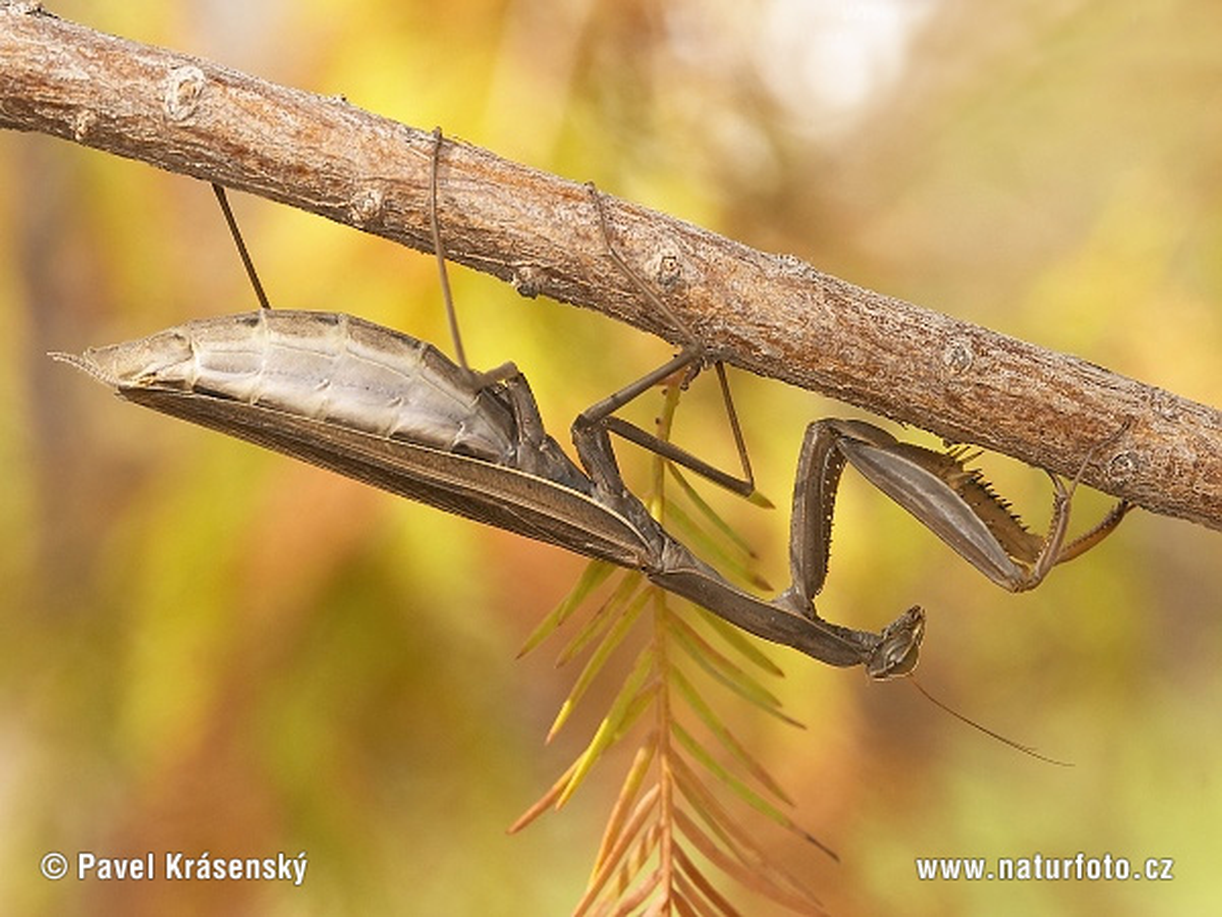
Ranking the point at (316, 178) and the point at (206, 634) by depth, the farther comes out as the point at (206, 634).
The estimated depth of the praying mantis at (524, 465) from the camera is 5.5 inches.
The z-distance from the camera to the point at (550, 365) is 6.8 inches.
From the lens, the point at (561, 390) is about 6.7 inches away.
The estimated distance from the praying mantis at (524, 465) to the point at (316, 178) is 1.2 inches.
A straight line from the point at (206, 634) to the point at (561, 390) would be 1.7 inches long.
